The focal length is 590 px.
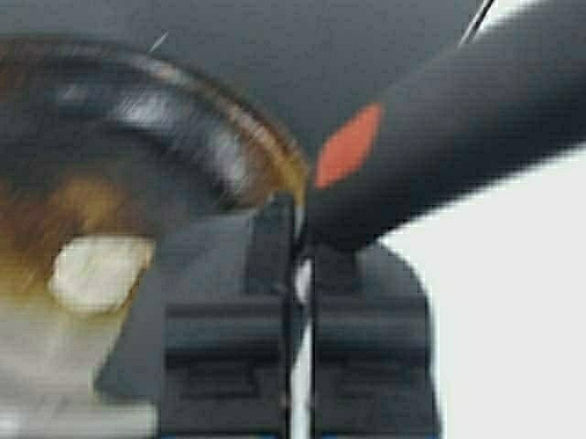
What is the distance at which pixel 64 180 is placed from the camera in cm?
28.3

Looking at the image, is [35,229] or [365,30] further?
[365,30]

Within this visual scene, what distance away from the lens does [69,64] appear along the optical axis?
291 millimetres

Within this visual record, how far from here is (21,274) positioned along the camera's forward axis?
0.259 m

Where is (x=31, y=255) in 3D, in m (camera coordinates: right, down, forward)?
(-0.129, 0.022, 0.265)

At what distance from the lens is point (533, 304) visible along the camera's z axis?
28.6 cm

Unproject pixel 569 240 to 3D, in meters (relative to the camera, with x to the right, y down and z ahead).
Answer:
(0.134, 0.017, 0.313)

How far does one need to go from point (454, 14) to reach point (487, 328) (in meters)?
0.235

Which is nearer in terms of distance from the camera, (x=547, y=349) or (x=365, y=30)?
(x=547, y=349)

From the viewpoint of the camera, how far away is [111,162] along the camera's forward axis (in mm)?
292

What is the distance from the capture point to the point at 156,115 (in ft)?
0.989

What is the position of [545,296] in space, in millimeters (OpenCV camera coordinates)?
(112, 44, 289)

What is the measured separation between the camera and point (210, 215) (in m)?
0.286

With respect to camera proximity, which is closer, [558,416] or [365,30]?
[558,416]

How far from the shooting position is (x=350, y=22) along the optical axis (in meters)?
0.380

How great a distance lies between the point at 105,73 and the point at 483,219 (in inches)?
8.21

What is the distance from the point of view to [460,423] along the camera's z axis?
245 mm

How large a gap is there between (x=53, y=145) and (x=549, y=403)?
0.854ft

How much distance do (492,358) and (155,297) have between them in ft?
0.493

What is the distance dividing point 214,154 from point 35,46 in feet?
0.326

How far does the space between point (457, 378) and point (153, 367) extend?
5.04 inches
